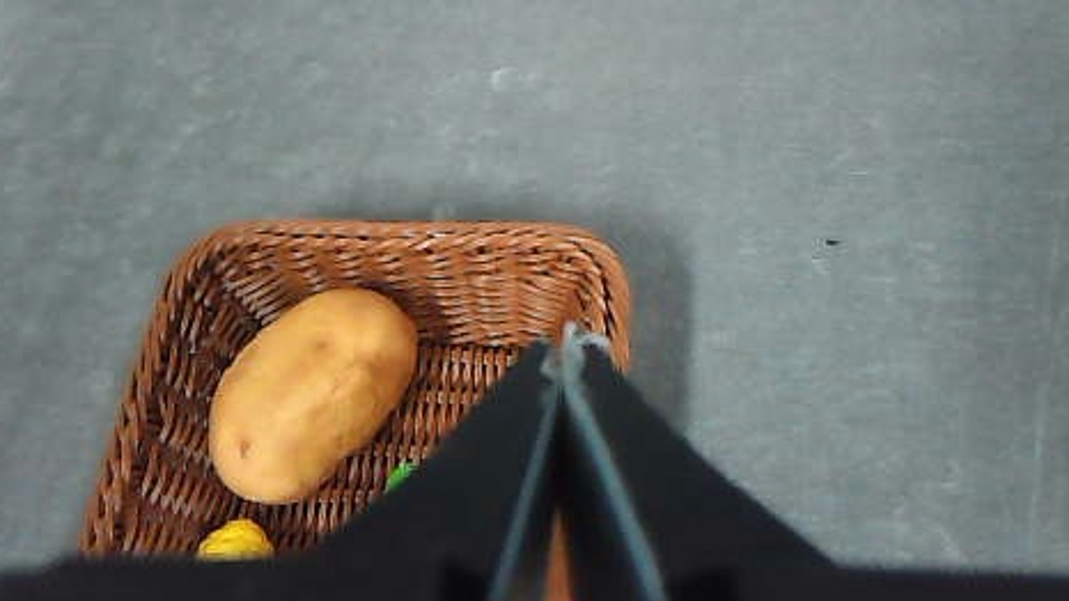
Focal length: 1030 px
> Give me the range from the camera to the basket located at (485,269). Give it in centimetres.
~42 centimetres
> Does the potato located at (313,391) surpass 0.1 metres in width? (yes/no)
no
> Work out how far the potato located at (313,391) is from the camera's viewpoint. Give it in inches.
~15 inches
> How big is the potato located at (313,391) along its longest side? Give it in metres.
~0.09 metres
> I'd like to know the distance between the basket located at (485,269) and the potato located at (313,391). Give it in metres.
~0.08 metres
